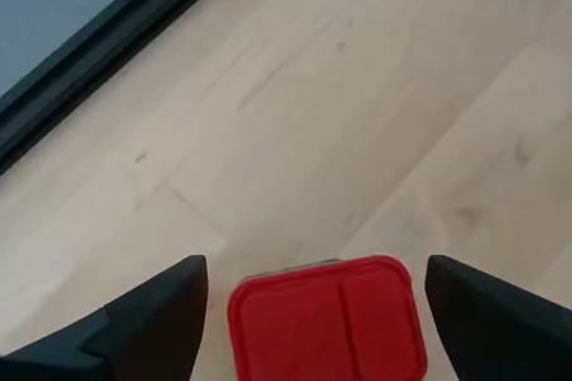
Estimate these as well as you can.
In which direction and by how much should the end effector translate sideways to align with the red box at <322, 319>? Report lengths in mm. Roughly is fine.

right by 5 millimetres

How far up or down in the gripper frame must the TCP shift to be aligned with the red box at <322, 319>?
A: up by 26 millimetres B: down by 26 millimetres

B

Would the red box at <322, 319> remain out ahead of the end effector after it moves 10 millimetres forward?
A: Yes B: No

A

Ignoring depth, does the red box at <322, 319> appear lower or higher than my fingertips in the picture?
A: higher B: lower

B

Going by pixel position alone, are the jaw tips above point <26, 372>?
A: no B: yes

B

